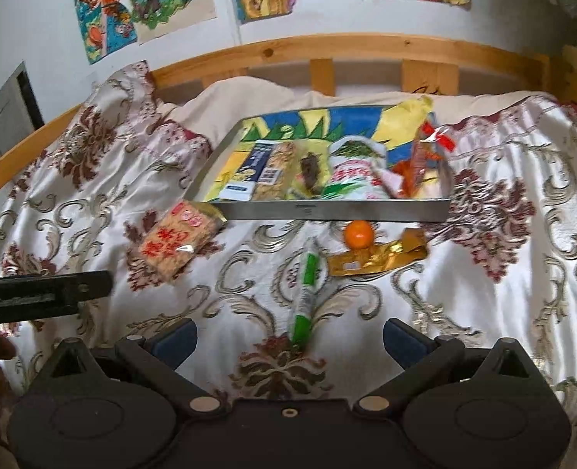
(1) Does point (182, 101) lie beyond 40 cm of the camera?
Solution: yes
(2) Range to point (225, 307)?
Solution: 25.4 cm
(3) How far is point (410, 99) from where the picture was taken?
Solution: 42.6 cm
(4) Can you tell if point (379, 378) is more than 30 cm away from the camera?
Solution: no
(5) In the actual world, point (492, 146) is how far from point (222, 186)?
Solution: 42.9 cm
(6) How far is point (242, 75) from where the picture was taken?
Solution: 57.5 cm
